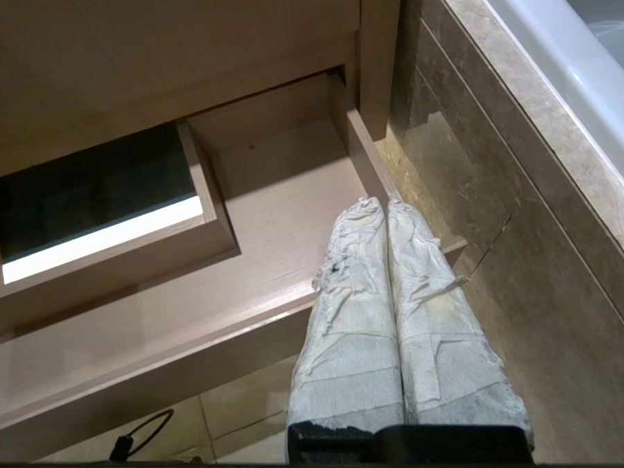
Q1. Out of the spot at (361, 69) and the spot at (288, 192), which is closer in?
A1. The spot at (361, 69).

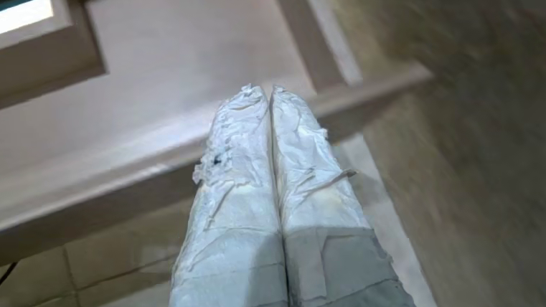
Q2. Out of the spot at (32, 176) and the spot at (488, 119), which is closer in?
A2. The spot at (488, 119).

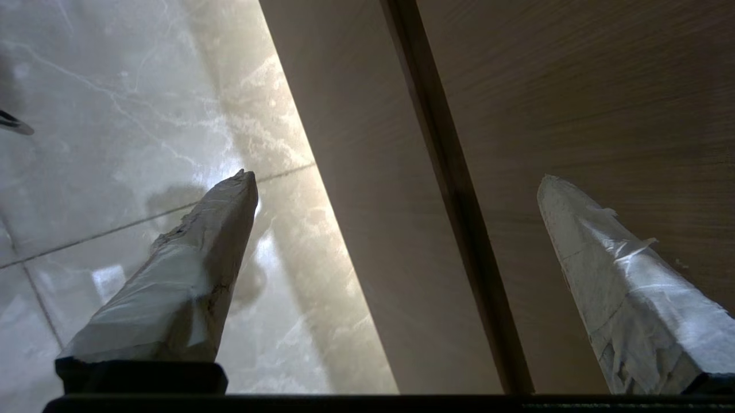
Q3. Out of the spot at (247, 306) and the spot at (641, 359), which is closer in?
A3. The spot at (641, 359).

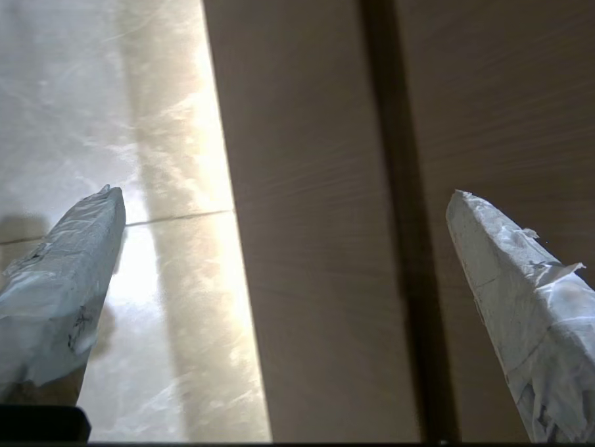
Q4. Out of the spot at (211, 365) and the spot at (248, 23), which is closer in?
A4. The spot at (248, 23).

